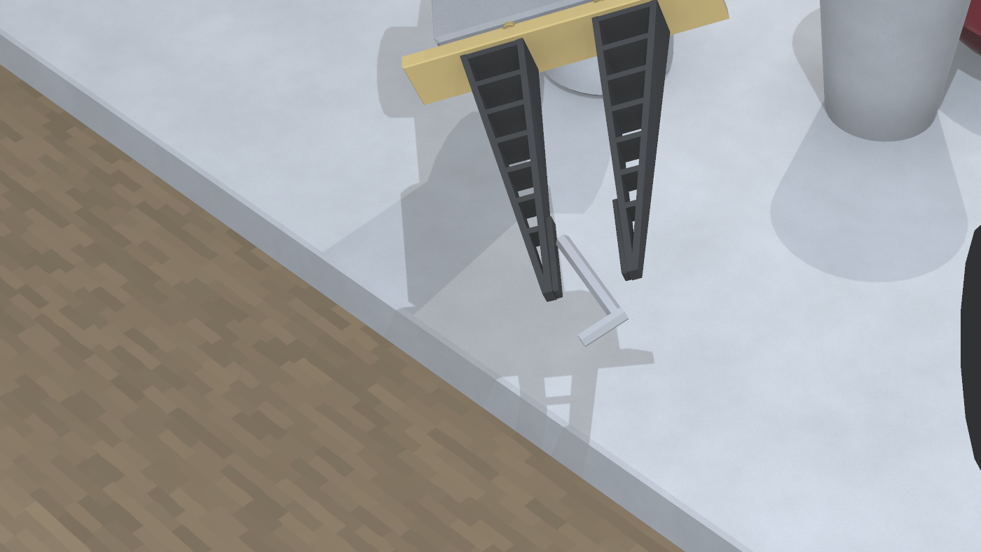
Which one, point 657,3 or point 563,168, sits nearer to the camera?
point 657,3

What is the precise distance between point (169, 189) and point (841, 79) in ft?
3.907

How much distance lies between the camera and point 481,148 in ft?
3.431

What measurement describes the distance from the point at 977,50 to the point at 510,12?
42.2 cm

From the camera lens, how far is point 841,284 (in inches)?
37.80

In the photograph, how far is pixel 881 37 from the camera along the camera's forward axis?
3.231 ft

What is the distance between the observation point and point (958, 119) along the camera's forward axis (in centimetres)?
105.0

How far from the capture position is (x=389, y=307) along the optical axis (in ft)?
3.163

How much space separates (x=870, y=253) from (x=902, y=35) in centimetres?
10.9

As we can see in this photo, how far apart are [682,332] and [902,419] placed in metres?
0.111

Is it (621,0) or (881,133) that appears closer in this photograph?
(621,0)

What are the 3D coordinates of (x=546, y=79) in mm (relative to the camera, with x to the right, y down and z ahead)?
(31, -107, 1087)

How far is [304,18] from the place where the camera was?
3.730 ft

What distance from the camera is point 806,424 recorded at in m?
0.894

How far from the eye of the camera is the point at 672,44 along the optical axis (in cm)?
107.9

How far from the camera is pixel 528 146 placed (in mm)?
691

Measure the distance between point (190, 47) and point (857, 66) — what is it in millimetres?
372

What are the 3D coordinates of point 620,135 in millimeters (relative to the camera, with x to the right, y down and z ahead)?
(45, -48, 684)

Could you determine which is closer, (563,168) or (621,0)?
(621,0)

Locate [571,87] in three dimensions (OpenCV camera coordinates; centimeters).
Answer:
(4.4, -10.2, 107.2)

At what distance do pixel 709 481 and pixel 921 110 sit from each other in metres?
0.266
